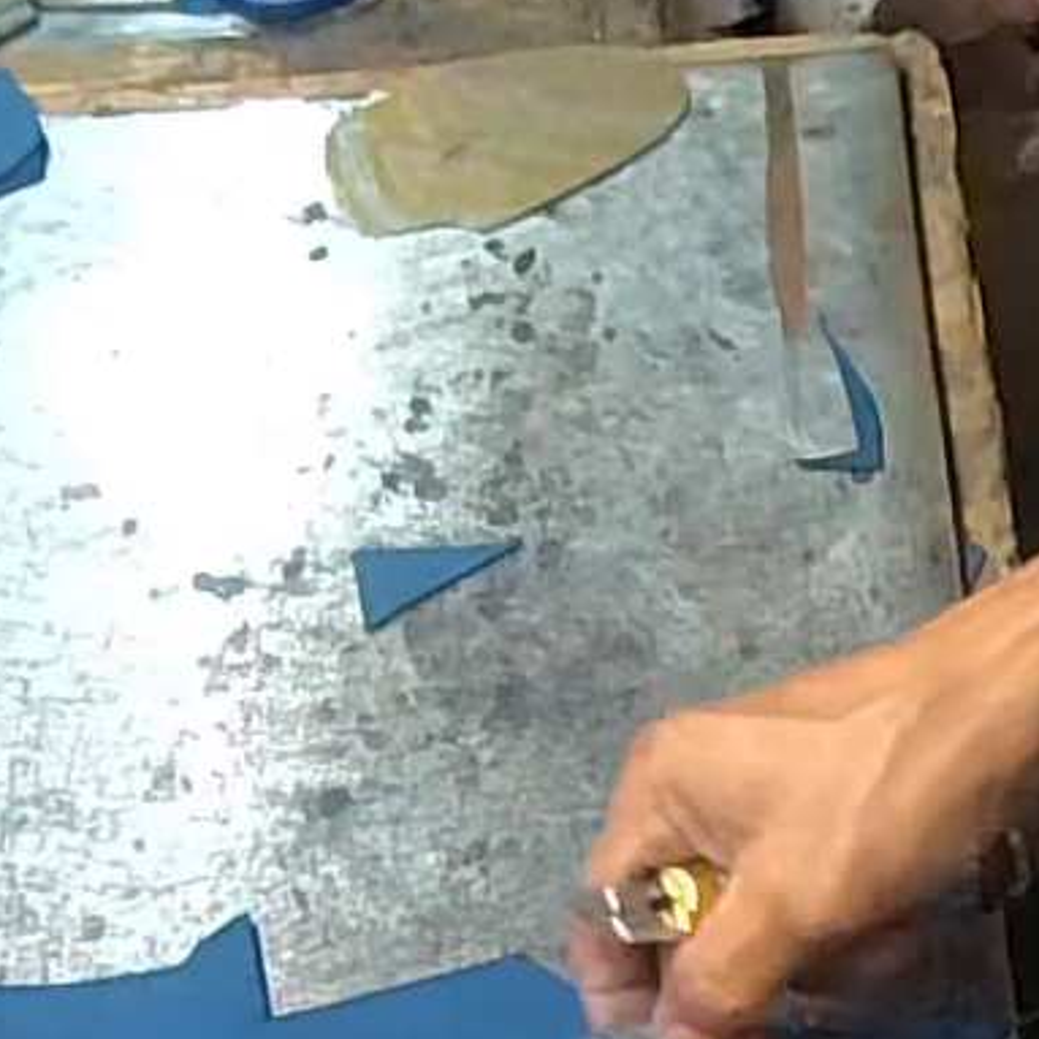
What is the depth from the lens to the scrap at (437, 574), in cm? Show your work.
Opposite edges: (353, 578), (518, 548)
True span parallel to the image plane ≈ 5.7 cm
Span in the image = √((518 - 353)² + (578 - 548)²) = 168 px
Focal length ≈ 1520 px
Distance = focal length · true span / span in the image = 1520 · 5.7 / 168 = 51.6 cm
